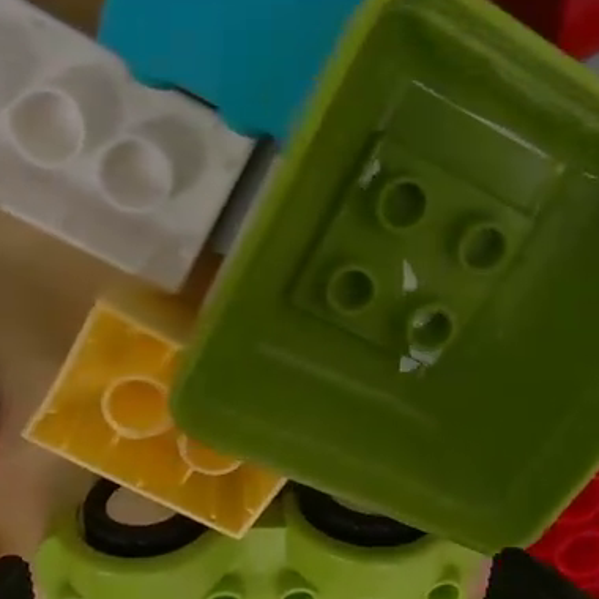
If this photo were mirrored horizontally, on which side of the gripper would the white brick seen at 2,98 appear, right or left?
=> right
A crop window is centered on the yellow brick seen at 155,423. To re-center it on the white brick seen at 2,98, which way should it slide, right or left?
=> left
Suppose the robot wants the yellow brick seen at 155,423 dead centre in its view. Should it rotate the camera left or right?
=> left
